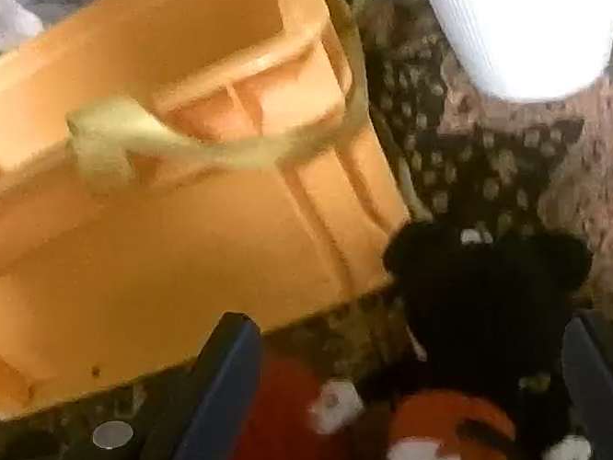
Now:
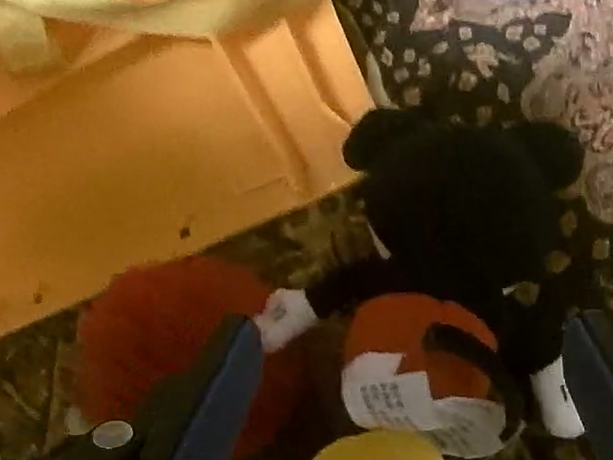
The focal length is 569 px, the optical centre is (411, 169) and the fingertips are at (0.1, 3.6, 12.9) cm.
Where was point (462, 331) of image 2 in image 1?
[487, 423]
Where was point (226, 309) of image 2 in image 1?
[289, 401]
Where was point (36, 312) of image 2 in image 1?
[93, 384]
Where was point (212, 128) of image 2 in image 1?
[264, 233]
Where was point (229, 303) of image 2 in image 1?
[291, 395]
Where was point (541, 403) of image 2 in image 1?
out of view
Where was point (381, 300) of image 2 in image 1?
[421, 396]
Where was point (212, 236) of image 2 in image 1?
[263, 326]
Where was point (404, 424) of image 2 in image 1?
out of view
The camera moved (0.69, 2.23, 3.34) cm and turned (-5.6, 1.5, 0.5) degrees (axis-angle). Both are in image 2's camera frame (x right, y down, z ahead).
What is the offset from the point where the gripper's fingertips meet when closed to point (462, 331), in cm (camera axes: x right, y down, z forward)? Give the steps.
In image 1: (487, 423)
Lens distortion: too large to triangulate
Depth ≈ 14.0 cm
Right of the camera = (x − centre x) × depth / focal length = (462 − 411) × 14.0 / 569 = 1.3 cm
Down from the camera = (y − centre y) × depth / focal length = (331 − 169) × 14.0 / 569 = 4.0 cm
Offset = (right, down, depth) − fingertips = (1.3, 4.0, 14.0) − (0.1, 3.6, 12.9) = (1.2, 0.4, 1.1) cm
Between the fingers? maybe
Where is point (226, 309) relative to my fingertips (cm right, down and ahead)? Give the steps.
In image 1: (289, 401)
Lens distortion: significant, but it mostly cancels in the depth
With the camera's turn undone = (289, 401) rotated by (5.6, -1.5, -0.5) degrees = (279, 341)
Disparity in x = 279 − 226 = 53 px
Pixels from centre = 279 − 411 = -132 px
Depth = (focal length × move right − pixels from centre × move ahead) / disparity = (569 × 0.69 − (-132) × 3.34) / 53 = (392.61 − (-440.88)) / 53 = 833.49 / 53 = 15.7 cm
Right of the camera ≈ -5.4 cm
Down from the camera ≈ 4.1 cm
Offset = (right, down, depth) − fingertips = (-5.4, 4.1, 15.7) − (0.1, 3.6, 12.9) = (-5.5, 0.5, 2.8) cm
Between the fingers? no
